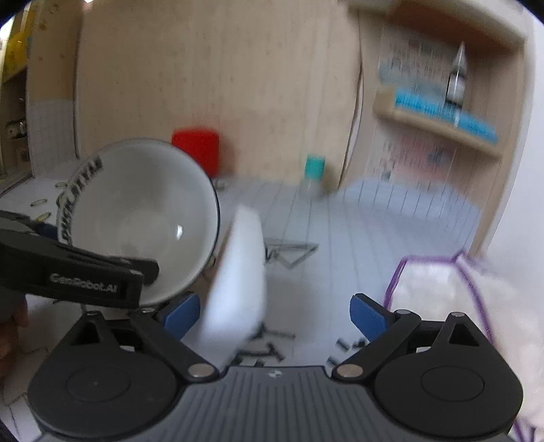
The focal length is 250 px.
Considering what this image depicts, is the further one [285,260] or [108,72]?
[108,72]

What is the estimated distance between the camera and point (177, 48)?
309mm

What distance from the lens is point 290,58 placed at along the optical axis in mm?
303

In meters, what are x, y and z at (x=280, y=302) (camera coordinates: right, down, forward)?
(0.004, 0.049, 0.183)

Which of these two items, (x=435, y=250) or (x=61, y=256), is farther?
(x=435, y=250)

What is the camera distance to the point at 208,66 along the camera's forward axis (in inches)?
12.81

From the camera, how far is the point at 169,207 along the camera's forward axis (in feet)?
0.588

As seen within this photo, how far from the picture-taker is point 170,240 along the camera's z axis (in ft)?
0.582

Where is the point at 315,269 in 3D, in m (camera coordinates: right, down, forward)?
(0.036, 0.030, 0.222)

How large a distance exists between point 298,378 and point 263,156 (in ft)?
1.253

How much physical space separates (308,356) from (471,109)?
0.397 meters

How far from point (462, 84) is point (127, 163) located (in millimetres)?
349

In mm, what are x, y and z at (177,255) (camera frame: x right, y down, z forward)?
(-70, 14, 170)

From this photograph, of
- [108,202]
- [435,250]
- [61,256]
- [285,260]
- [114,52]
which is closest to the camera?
[61,256]

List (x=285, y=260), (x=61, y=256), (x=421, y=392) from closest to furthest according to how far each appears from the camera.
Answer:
(x=421, y=392), (x=61, y=256), (x=285, y=260)

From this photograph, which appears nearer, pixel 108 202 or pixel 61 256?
pixel 61 256

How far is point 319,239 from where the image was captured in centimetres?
26.7

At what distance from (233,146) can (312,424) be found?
1.348ft

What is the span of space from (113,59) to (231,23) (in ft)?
0.821

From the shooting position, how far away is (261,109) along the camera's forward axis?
1.166 feet

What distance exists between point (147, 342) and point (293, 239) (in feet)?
0.678

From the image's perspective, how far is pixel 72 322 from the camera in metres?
0.128

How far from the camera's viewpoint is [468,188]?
0.277 metres
